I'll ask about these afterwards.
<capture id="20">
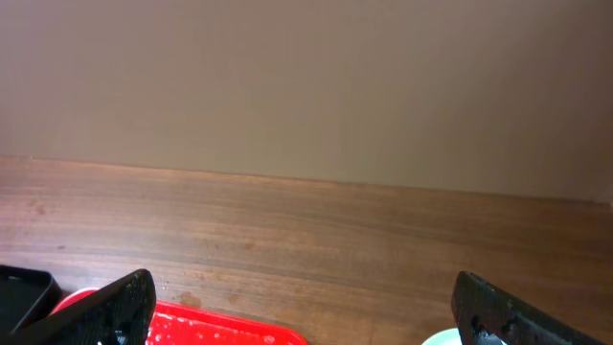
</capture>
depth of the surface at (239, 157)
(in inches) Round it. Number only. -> 27
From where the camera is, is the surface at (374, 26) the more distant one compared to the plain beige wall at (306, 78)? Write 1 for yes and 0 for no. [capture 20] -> 0
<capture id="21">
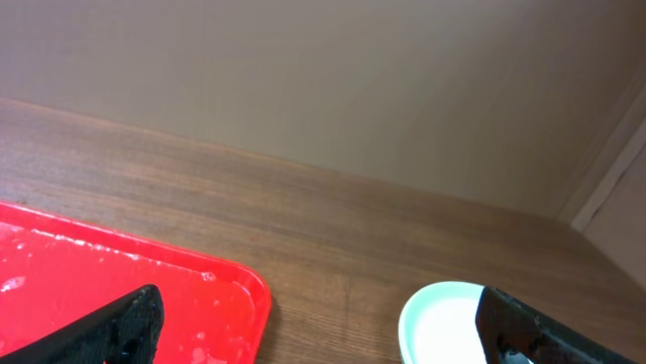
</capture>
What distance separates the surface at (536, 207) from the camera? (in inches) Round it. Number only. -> 26
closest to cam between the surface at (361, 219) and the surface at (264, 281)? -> surface at (264, 281)
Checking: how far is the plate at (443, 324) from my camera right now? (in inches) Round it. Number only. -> 13
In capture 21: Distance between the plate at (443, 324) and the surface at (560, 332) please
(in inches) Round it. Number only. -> 12
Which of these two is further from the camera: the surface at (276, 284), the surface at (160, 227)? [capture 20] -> surface at (160, 227)
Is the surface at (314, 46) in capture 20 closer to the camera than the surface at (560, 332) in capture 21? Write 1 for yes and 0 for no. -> 0
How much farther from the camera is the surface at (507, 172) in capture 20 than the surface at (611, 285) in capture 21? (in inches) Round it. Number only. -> 5
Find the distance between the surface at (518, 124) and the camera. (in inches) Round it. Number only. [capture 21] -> 23
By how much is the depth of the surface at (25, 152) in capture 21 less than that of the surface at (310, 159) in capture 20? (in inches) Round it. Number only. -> 8
